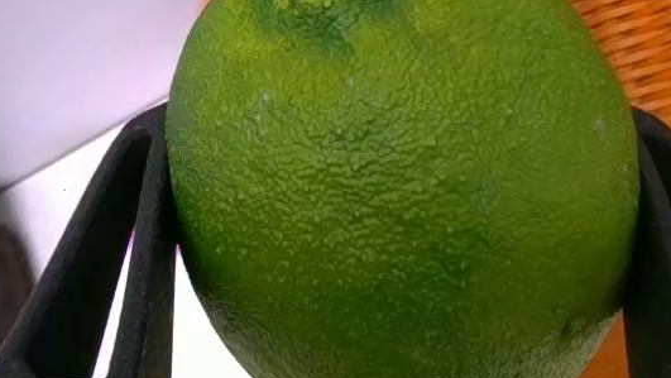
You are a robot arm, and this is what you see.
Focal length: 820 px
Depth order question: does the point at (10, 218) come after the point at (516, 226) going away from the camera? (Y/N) Y.
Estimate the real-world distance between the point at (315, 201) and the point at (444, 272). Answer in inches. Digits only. 0.6
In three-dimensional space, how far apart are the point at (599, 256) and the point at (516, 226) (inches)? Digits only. 0.6
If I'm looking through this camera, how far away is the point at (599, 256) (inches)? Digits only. 3.9
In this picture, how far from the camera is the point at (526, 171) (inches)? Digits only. 3.7
